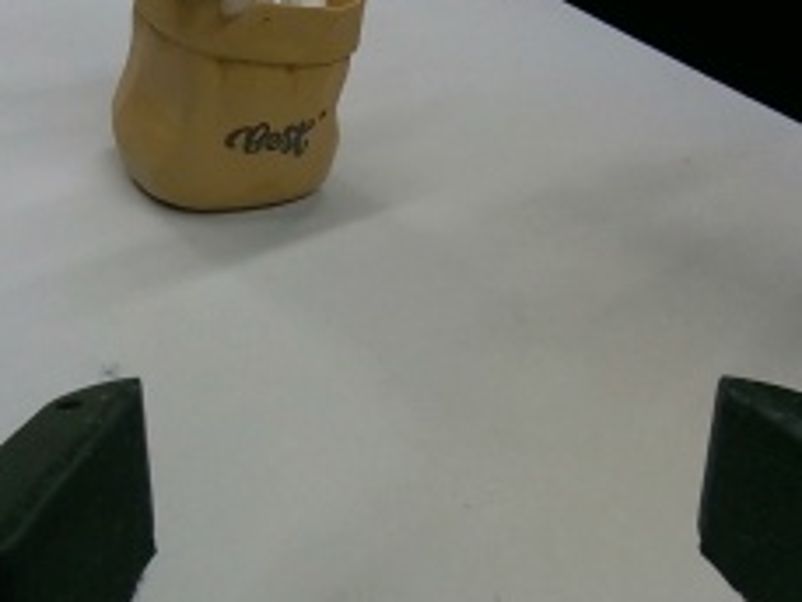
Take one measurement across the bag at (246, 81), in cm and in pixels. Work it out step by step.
Real size ≈ 7.3 cm
Edge pixels: (126, 61), (337, 97)
Size in the image = √((337 - 126)² + (97 - 61)²) = 214 px
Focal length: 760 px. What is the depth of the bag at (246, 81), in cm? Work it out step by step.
Depth = focal length × real size / size in the image = 760 × 7.3 / 214 = 25.9 cm
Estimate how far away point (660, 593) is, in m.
0.203
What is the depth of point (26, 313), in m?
0.224
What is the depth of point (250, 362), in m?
0.231
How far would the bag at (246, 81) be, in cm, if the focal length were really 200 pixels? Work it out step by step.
Depth = focal length × real size / size in the image = 200 × 7.3 / 214 = 6.8 cm
